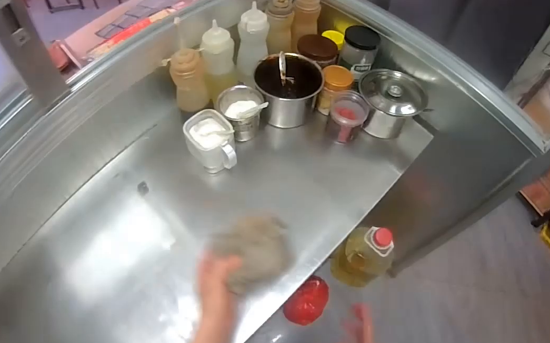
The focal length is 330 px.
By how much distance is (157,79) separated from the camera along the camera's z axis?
629 millimetres

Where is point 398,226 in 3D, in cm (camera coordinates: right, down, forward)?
(53.8, 23.3, 133.0)

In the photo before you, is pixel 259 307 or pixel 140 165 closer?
pixel 259 307

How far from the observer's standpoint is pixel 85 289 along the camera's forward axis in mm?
533

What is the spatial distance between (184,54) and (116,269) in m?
0.425

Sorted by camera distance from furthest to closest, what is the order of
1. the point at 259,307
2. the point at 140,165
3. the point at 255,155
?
the point at 255,155 > the point at 140,165 > the point at 259,307

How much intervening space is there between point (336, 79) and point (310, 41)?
13.7cm

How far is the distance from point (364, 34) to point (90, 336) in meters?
0.863

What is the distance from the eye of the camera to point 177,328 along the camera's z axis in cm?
52.8

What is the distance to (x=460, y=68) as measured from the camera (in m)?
0.604

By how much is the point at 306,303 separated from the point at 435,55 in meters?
1.036

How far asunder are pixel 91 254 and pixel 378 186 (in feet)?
2.316

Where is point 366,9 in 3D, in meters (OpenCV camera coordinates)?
(0.210, -0.392, 0.681)

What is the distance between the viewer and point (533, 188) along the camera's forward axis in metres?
1.424

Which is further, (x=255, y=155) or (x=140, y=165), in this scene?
(x=255, y=155)

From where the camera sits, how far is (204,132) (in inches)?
26.25

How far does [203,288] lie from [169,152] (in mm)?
416

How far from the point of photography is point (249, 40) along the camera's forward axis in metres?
0.649

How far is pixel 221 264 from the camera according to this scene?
0.388 meters

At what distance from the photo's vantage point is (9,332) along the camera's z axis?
1.537 feet

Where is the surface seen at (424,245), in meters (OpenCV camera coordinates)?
(0.705, 0.331, 1.376)

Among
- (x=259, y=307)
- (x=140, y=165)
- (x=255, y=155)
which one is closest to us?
(x=259, y=307)
